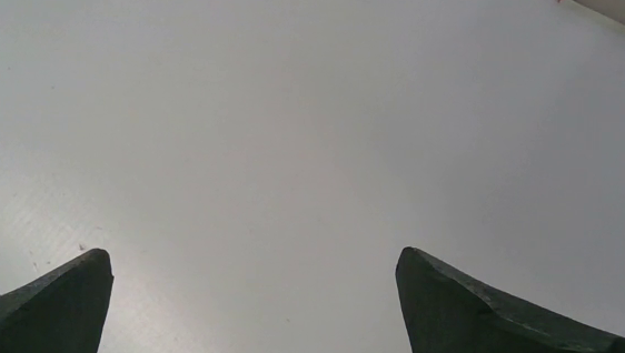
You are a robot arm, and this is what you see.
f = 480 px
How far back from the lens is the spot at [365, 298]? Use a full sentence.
From where the picture was taken, the spot at [365, 298] is about 320 mm away.
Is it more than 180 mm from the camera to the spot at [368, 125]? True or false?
true
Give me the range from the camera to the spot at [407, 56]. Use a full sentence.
In this image, the depth of the spot at [407, 56] is roughly 333 mm.
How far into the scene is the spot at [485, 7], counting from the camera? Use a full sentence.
The spot at [485, 7] lies at roughly 335 mm from the camera.
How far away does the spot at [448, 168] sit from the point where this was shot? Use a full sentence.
In this image, the depth of the spot at [448, 168] is roughly 327 mm.
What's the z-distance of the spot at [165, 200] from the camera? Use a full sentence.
The spot at [165, 200] sits 324 mm from the camera.
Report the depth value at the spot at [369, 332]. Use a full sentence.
In this image, the depth of the spot at [369, 332] is roughly 318 mm.
